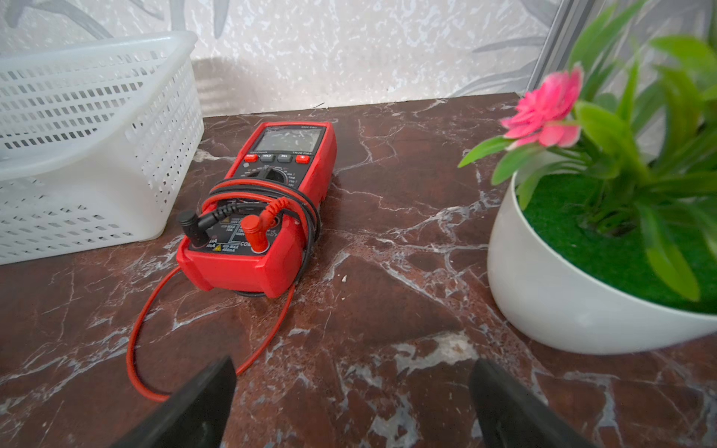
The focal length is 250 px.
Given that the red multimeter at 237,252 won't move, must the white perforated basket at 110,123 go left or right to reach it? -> right
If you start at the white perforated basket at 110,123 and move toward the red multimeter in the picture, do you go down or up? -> down
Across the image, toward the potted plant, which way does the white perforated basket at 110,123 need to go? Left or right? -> right
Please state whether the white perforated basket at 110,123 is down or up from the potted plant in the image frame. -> up
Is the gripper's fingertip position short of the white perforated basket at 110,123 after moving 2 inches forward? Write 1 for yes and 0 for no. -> 1
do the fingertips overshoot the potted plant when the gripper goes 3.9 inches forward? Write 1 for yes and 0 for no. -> 1
